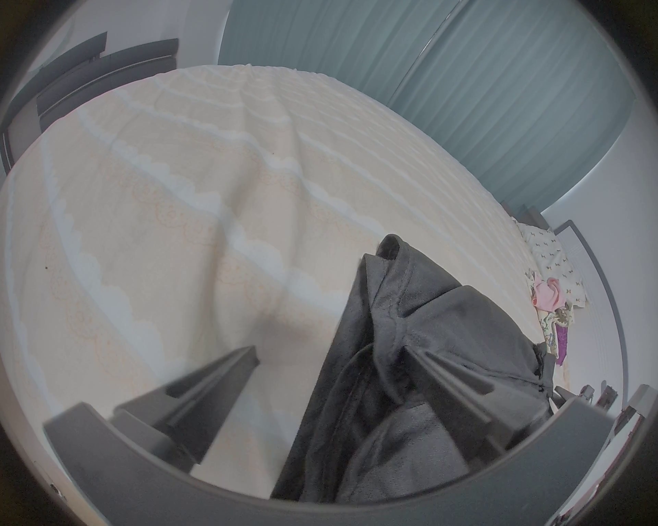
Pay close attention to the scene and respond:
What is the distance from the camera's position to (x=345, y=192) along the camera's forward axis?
0.158 meters

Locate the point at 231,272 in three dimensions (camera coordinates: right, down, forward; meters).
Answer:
(-0.050, 0.005, 0.085)

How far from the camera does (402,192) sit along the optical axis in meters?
0.213

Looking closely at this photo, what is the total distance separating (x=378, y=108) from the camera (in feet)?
1.970

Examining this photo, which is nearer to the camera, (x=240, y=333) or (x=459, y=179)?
(x=240, y=333)

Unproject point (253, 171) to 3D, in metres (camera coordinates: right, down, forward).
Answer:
(-0.058, -0.072, 0.124)

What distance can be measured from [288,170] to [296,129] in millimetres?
99

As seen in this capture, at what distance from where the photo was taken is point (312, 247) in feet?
0.372

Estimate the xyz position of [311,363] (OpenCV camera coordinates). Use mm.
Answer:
(-8, 49, 80)

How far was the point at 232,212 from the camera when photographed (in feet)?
0.330

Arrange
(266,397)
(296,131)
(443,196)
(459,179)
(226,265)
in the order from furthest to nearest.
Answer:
(459,179) > (443,196) > (296,131) > (226,265) > (266,397)

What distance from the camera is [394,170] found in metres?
0.241

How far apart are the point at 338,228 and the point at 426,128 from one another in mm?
1547

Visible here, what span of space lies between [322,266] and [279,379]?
6.7 centimetres

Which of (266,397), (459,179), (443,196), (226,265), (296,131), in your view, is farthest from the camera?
(459,179)

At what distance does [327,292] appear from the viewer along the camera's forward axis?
10.3 cm

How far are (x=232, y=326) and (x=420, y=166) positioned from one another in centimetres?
41.8

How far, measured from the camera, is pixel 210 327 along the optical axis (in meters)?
0.070

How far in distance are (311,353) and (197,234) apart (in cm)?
8.9

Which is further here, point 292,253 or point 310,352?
point 292,253

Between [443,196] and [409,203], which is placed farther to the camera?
[443,196]

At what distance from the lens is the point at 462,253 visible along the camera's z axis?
20.7 cm

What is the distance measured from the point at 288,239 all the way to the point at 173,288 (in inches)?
2.71
